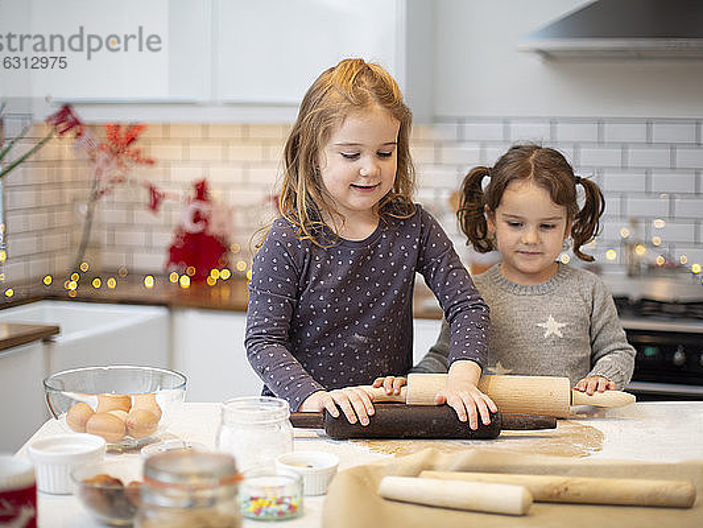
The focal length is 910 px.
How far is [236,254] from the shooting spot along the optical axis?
3.47m

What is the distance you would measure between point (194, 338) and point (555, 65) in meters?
1.55

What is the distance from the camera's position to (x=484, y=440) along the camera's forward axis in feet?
4.46

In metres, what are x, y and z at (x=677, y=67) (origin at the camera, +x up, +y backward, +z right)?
(0.66, -3.03, 1.10)

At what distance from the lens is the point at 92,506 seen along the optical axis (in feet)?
3.38

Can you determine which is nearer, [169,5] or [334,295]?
[334,295]

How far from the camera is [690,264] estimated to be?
10.2 ft

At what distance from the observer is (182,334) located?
2.99 metres

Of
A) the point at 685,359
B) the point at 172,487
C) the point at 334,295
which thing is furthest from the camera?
the point at 685,359

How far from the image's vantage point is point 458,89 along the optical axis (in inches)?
127

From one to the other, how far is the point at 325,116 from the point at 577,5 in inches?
70.6

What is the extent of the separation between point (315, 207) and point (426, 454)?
0.69m

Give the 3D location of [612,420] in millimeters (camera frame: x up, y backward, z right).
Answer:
(-256, -1476, 427)

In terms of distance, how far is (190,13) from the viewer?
3040 mm

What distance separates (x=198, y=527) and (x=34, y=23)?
265cm

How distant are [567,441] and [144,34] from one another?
2286 mm

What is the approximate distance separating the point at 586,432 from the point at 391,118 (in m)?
0.65

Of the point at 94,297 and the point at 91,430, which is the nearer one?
the point at 91,430

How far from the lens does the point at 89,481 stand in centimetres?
106

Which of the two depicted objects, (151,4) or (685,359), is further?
(151,4)

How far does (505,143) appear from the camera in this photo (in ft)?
10.5

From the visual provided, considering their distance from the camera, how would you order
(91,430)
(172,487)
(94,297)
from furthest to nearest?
(94,297)
(91,430)
(172,487)

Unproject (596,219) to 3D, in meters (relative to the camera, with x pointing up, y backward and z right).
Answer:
(0.10, -1.95, 0.53)
